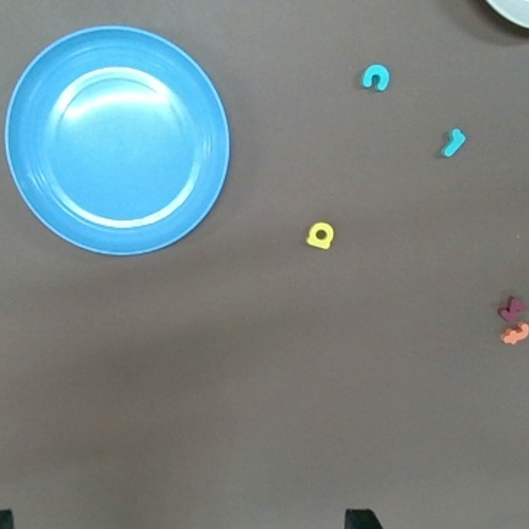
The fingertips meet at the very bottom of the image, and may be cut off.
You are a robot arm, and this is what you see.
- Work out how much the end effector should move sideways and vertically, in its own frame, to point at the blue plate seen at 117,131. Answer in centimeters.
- left: 8.1 centimeters; up: 19.5 centimeters
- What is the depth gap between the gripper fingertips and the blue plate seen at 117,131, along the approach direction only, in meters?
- 0.364 meters
